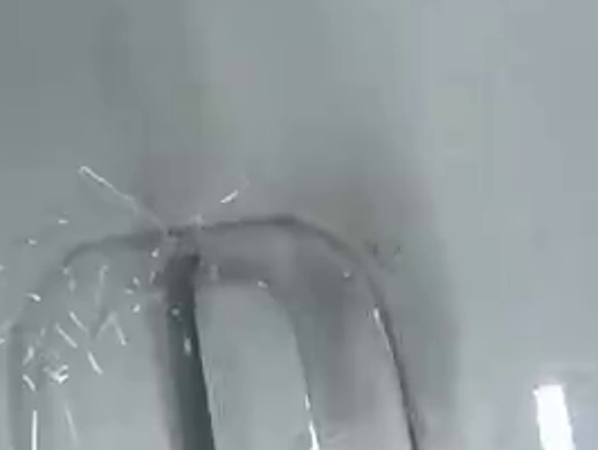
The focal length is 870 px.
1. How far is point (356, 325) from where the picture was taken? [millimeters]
approximately 211 mm
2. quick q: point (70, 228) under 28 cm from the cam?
yes
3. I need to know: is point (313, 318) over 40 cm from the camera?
no
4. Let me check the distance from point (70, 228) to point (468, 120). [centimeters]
approximately 9.8 cm
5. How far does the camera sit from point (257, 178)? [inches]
approximately 8.3 in
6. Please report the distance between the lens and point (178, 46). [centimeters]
approximately 20.9 cm
